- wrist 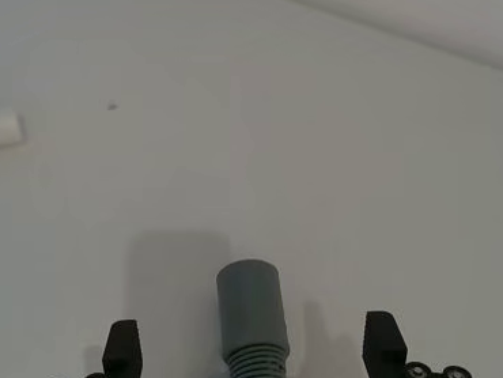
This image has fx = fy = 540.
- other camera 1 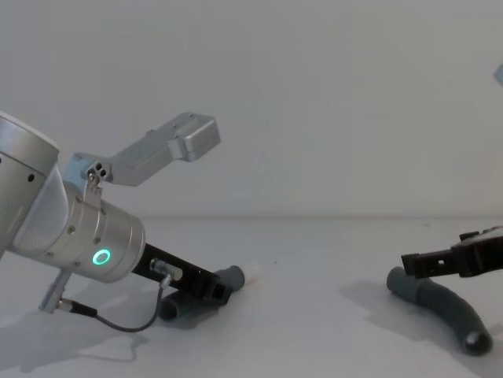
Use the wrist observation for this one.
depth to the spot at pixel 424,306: 25 cm
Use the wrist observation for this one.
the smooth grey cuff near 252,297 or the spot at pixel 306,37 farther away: the spot at pixel 306,37
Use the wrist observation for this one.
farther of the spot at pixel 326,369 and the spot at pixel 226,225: the spot at pixel 226,225
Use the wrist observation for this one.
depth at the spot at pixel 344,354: 23 cm
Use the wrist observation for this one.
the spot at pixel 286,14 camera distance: 35 cm
